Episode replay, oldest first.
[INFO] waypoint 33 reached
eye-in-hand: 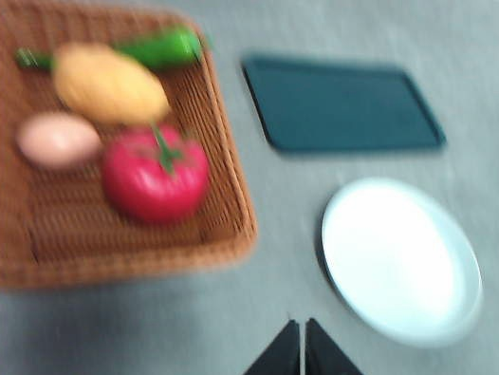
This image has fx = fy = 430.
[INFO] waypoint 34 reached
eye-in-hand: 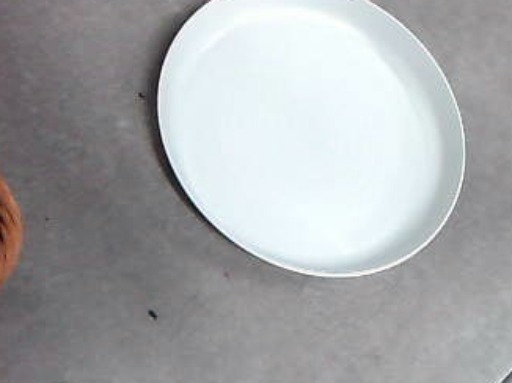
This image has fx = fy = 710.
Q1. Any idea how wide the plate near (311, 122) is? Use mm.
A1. 189 mm.

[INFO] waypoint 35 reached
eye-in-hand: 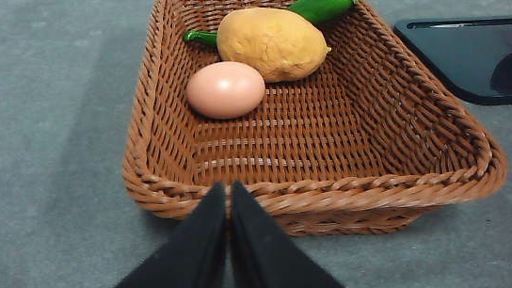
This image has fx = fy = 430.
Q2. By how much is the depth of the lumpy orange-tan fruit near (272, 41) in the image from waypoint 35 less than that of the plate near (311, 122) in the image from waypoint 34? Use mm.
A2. 89 mm.

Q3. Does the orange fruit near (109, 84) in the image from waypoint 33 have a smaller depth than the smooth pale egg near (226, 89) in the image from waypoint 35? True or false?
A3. False.

